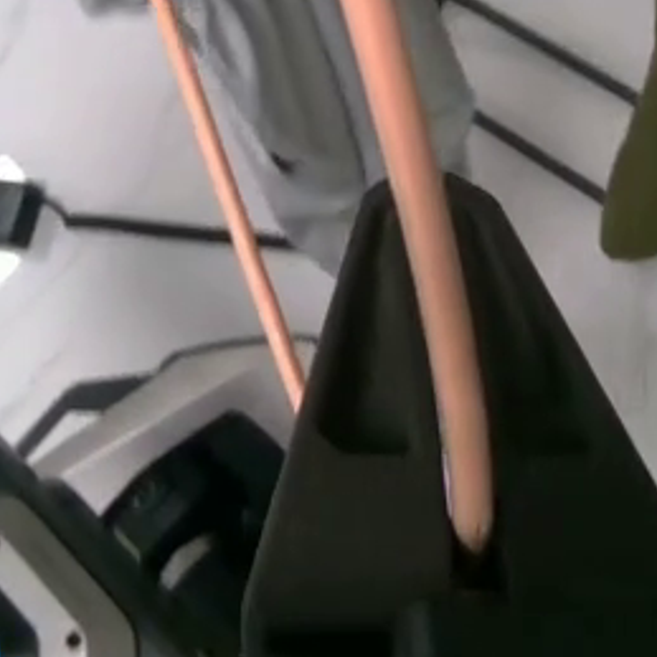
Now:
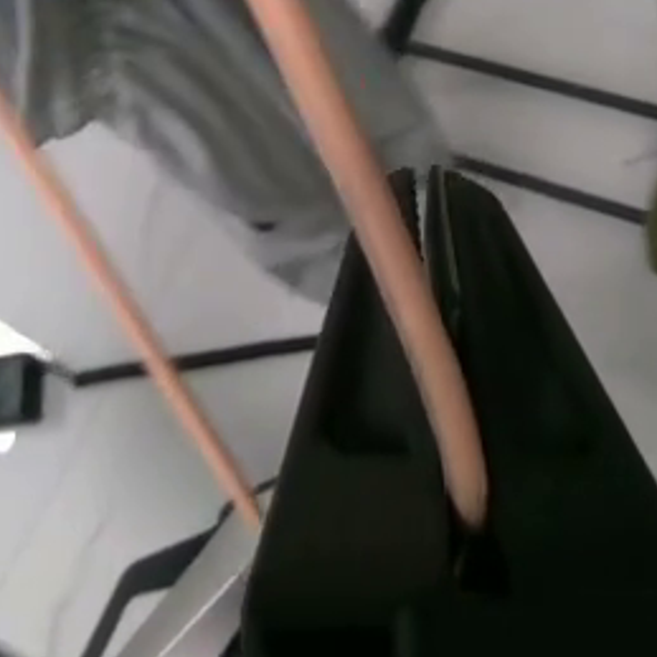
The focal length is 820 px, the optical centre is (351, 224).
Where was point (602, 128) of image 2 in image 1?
[611, 118]
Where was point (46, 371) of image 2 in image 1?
[43, 204]
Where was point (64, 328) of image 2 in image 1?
[68, 171]
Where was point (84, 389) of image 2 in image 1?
[73, 230]
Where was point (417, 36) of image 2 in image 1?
out of view
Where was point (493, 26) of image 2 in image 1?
out of view
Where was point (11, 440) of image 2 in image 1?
out of view
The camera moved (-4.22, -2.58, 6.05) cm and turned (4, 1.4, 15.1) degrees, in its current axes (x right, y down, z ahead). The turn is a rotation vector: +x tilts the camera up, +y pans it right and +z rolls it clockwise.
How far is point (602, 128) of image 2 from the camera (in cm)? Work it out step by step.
Match in image 1: (611, 118)
Lens distortion: small
Without the rotation = (611, 118) rotated by (-4, -1.4, -15.1) degrees = (559, 115)
Shift in x = 559 − 602 = -43 px
Pixels from centre = 559 − 351 = 208 px
Depth = (focal length × move right − pixels from centre × move ahead) ÷ shift = (820 × (-4.22) − 208 × 6.05) ÷ (-43) = (-3460.4 − 1258.4) ÷ (-43) = -4718.8 ÷ (-43) = 109.7 cm
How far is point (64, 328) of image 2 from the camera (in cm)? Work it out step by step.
Match in image 1: (68, 171)
Lens distortion: small
Without the rotation = (68, 171) rotated by (-4, -1.4, -15.1) degrees = (49, 306)
Shift in y = 306 − 328 = -22 px
Pixels from centre = 306 − 224 = 82 px
Depth = (focal length × move down − pixels from centre × move ahead) ÷ shift = (820 × (-2.58) − 82 × 6.05) ÷ (-22) = (-2115.6 − 496.1) ÷ (-22) = -2611.7 ÷ (-22) = 118.7 cm
